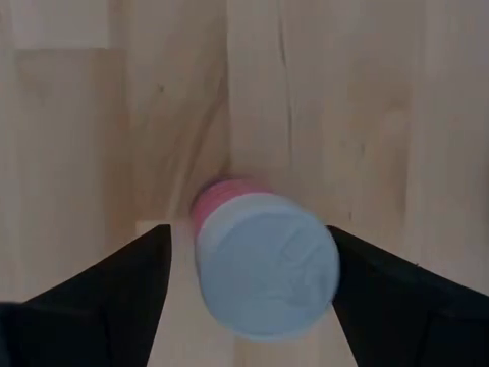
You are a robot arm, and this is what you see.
What depth does the camera see the white cap at pixel (269, 267) at? Answer in centimetres. Digits only.
=> 8.4
